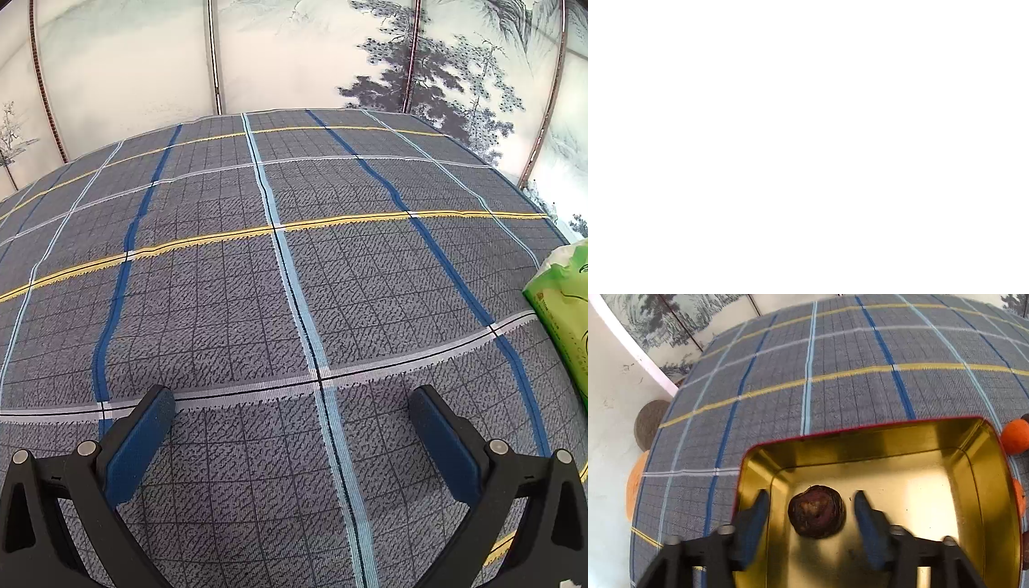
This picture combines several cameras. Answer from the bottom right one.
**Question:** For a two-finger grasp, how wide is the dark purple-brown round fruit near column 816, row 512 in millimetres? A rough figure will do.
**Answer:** roughly 38 mm

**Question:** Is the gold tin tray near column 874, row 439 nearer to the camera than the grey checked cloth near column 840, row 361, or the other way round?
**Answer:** the gold tin tray

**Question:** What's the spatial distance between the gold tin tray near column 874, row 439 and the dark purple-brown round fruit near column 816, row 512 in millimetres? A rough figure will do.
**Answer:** roughly 58 mm

